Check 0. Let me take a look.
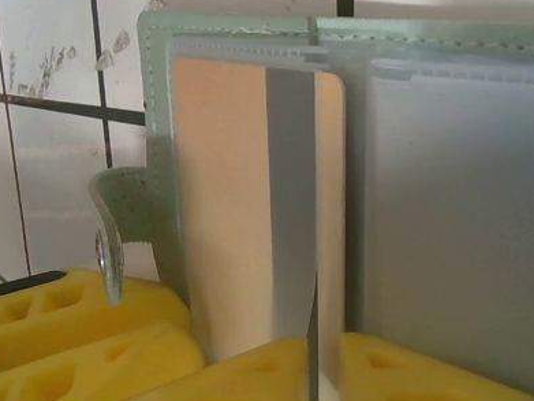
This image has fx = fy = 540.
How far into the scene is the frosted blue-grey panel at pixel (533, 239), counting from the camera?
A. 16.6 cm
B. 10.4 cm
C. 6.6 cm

C

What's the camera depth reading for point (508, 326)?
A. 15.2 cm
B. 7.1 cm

B

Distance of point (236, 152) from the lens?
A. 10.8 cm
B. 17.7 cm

A

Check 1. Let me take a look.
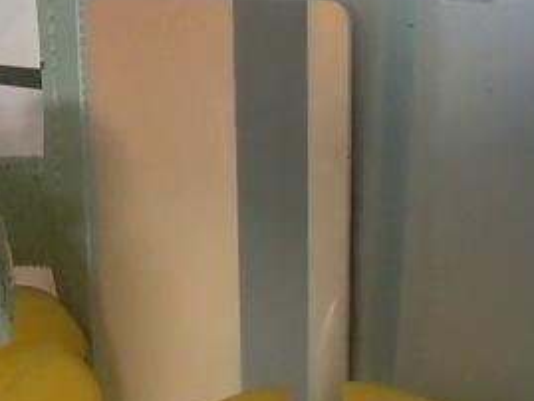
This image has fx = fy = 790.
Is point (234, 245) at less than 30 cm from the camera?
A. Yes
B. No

A

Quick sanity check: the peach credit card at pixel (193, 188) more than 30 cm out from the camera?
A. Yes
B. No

B

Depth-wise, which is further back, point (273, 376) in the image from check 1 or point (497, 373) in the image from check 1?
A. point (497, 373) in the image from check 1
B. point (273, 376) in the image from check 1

B

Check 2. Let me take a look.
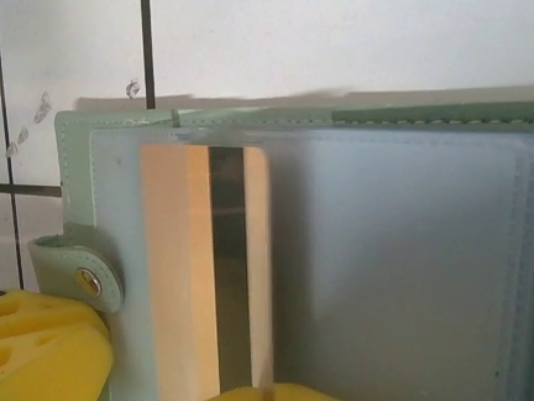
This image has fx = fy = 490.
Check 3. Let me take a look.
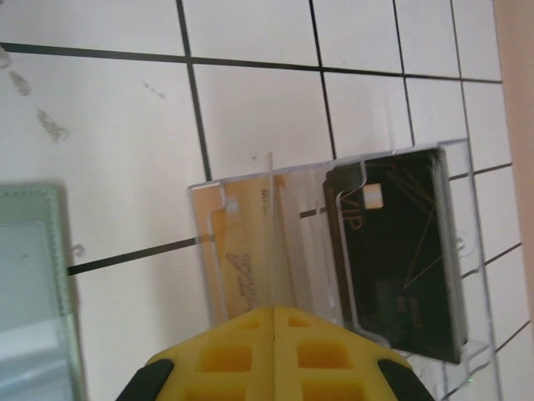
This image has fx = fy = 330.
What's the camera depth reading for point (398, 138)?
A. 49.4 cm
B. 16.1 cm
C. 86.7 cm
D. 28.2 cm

D

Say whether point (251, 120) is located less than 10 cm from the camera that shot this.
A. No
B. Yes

A

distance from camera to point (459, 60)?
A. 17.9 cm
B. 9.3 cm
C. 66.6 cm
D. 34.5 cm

D

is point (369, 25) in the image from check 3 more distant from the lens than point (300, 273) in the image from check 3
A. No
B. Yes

B

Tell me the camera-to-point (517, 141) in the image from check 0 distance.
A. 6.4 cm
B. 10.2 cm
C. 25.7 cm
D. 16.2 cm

A

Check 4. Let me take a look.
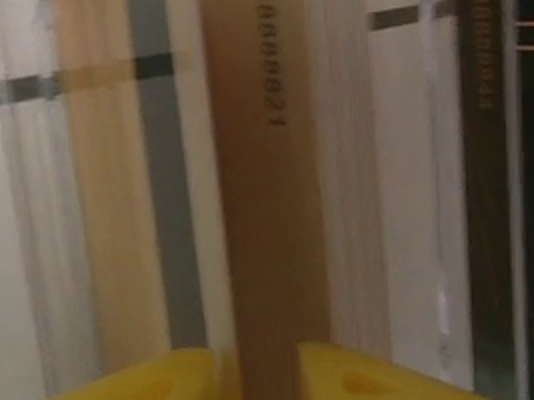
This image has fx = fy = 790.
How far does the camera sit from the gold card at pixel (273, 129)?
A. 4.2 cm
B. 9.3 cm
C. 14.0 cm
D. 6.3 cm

B

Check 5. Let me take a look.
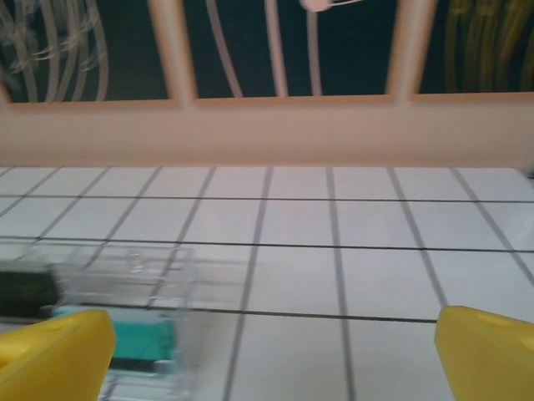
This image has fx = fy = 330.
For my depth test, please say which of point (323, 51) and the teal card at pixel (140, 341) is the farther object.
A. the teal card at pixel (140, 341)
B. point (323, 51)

B

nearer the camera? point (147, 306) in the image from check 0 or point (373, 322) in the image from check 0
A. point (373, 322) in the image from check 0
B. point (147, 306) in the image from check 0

A

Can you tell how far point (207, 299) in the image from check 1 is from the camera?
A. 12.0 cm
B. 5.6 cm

A

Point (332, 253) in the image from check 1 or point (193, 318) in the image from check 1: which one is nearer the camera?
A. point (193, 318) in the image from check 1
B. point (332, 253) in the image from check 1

B

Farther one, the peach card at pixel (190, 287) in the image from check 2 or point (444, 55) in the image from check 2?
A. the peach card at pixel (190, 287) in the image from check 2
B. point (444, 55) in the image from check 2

A

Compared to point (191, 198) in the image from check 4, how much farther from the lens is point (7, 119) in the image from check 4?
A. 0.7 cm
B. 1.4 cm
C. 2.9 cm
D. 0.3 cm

C

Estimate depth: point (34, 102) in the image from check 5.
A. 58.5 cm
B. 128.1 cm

A

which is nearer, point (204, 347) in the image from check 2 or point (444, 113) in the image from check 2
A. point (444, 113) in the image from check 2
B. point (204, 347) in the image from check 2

A

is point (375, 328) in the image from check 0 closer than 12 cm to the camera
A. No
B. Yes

B

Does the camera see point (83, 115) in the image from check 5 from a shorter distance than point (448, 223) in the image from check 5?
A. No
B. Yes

A

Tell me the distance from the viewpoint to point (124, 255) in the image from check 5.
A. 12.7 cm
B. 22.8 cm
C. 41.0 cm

C

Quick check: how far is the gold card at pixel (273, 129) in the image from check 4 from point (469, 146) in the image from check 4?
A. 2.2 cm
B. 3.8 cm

B

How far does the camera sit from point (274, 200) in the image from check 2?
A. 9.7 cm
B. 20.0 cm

A

